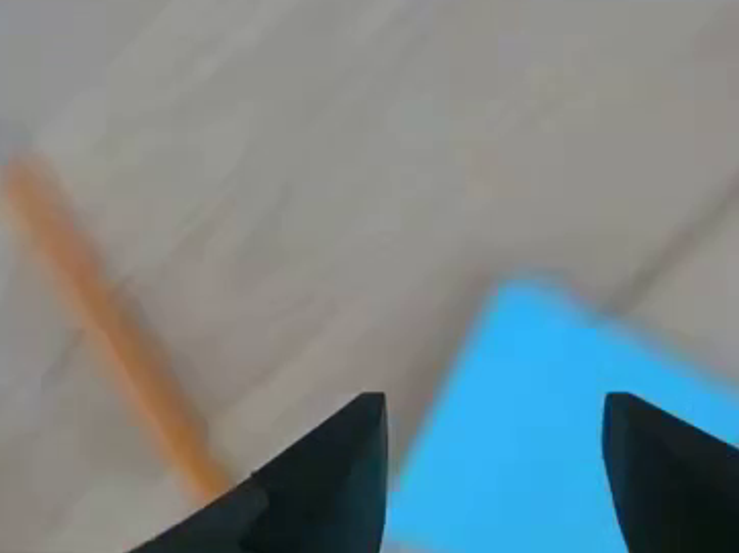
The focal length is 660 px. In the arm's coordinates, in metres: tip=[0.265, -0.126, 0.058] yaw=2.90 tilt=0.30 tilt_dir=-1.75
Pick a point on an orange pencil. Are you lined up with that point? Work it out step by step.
Orange pencil: at (109, 335)
Where the gripper would land: (483, 372)
Error right in the picture ~ -0.103 m
Error up in the picture ~ 0.009 m
Picture right, in the arm's axes = (cos(yaw), sin(yaw)) = (cos(2.90), sin(2.90)) = (-0.971, 0.239)
Picture up, in the arm's axes = (-sin(yaw), cos(yaw)) = (-0.239, -0.971)
Move = error right * picture right + error up * picture up = -0.103 * (-0.971, 0.239) + 0.009 * (-0.239, -0.971) = (0.098, -0.033) m
New position = tip + move = (0.265, -0.126) + (0.098, -0.033) = (0.363, -0.159) m
Length of the move = sqrt(0.098**2 + (-0.033)**2) = 0.103 m
Lined up (within 0.02 m)? 0.103 >= 0.02, so no
